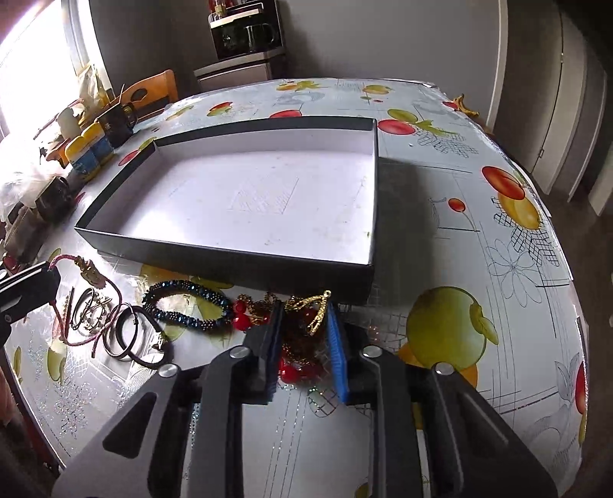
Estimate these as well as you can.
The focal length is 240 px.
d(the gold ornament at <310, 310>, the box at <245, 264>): 0.04 m
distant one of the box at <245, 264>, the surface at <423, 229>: The surface at <423, 229>
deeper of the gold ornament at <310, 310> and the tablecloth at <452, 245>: The tablecloth
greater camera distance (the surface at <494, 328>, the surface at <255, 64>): The surface at <255, 64>
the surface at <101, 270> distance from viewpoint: 0.18 m
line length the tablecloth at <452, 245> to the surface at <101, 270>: 0.32 m
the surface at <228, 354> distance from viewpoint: 0.07 m
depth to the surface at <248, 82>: 0.88 m
